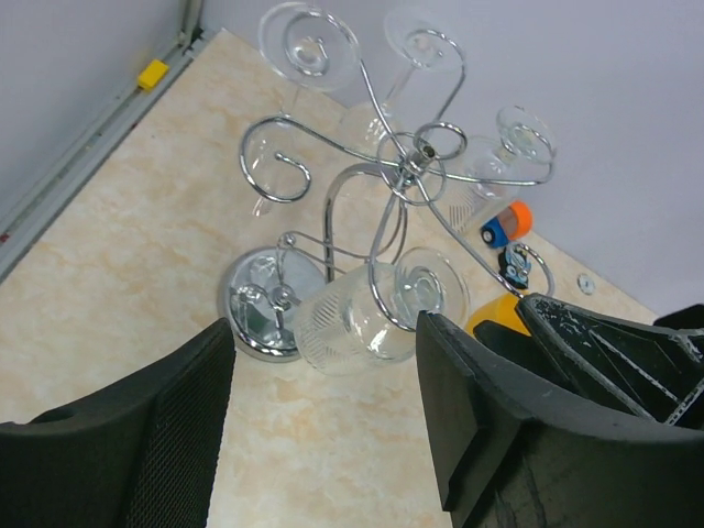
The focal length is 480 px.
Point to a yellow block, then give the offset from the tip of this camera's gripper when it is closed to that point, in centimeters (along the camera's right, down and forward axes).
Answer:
[151,74], offset (-28.9, -29.8, 53.3)

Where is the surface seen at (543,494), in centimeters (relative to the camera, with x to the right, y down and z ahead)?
(2.5, 3.1, 6.4)

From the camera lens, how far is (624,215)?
2.581 feet

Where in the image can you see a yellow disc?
(493, 314)

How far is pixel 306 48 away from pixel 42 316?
38.7 centimetres

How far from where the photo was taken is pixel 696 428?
0.138 ft

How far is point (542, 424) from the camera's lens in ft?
0.215

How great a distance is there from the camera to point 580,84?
2.099ft

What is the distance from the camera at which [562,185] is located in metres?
0.776

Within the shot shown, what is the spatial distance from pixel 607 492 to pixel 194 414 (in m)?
0.078

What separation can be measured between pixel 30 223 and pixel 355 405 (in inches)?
16.97

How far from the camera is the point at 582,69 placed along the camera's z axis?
2.049 feet

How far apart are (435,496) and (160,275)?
17.03 inches

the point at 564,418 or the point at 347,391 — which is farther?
the point at 347,391

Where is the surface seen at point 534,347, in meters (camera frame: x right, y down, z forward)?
(0.106, 0.049, 0.282)

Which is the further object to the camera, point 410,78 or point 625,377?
point 410,78

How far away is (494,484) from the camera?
8.2cm

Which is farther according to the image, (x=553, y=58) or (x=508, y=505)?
(x=553, y=58)

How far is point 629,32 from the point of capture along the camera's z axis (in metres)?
0.572
